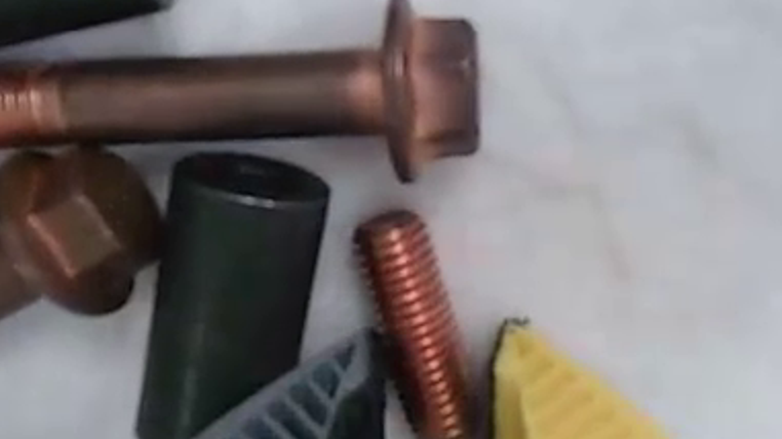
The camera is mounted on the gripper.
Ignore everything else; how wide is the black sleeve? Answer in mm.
My estimate is 17 mm.

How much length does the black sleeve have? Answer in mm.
Somewhere around 30 mm.

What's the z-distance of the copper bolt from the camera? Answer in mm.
I'd estimate 113 mm.

